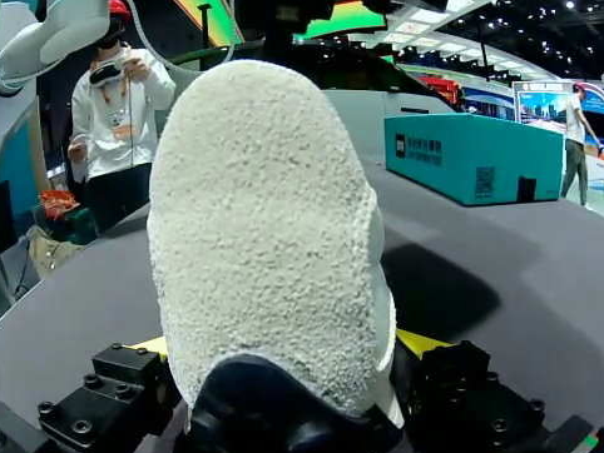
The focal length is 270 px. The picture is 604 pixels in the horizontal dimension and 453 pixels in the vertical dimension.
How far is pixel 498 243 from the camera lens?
0.763 feet

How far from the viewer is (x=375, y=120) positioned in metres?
2.474

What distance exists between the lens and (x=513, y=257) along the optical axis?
201 millimetres

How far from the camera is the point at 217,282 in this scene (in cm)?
6.3

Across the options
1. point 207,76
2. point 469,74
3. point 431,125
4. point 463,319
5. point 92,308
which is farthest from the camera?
point 469,74

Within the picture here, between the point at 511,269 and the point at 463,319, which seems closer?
the point at 463,319

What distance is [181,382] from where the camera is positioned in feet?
0.204

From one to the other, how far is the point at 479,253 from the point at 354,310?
22.5 centimetres

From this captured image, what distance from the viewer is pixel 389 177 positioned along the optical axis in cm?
58.5

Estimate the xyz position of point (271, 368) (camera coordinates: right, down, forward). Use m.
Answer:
(-0.007, 0.033, 0.055)

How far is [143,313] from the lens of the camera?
0.175 meters

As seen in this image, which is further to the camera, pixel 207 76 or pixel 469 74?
pixel 469 74

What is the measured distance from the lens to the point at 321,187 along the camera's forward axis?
0.068 m

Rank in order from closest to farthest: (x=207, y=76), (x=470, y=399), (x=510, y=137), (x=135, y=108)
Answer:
(x=470, y=399) → (x=207, y=76) → (x=510, y=137) → (x=135, y=108)

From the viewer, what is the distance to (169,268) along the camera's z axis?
0.066 metres

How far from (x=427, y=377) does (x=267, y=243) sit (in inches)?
2.44

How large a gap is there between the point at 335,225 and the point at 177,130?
0.053 m

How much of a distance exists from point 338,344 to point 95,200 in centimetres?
124.1

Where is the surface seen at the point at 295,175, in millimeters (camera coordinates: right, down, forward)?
(-2, -13, 67)

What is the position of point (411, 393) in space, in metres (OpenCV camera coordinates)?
(0.036, 0.054, 0.068)

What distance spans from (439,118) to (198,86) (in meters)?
0.435

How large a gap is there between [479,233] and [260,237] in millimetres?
293

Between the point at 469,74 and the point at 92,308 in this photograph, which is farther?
the point at 469,74
